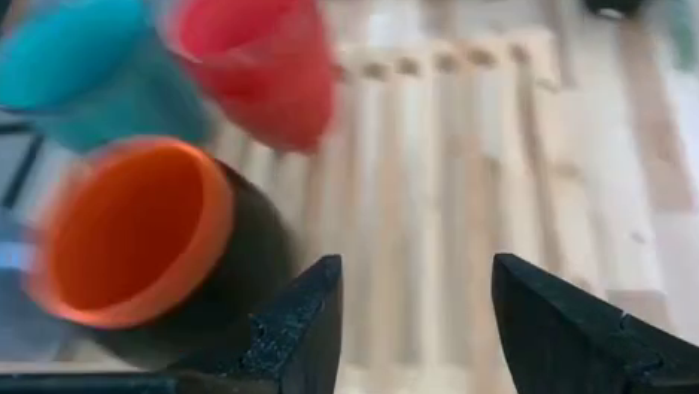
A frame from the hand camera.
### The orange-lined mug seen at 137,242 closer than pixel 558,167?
yes

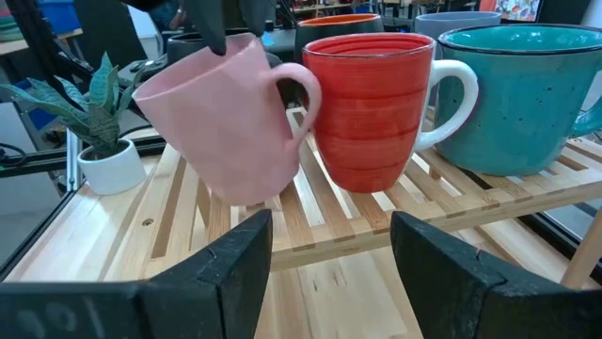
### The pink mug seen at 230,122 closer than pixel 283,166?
yes

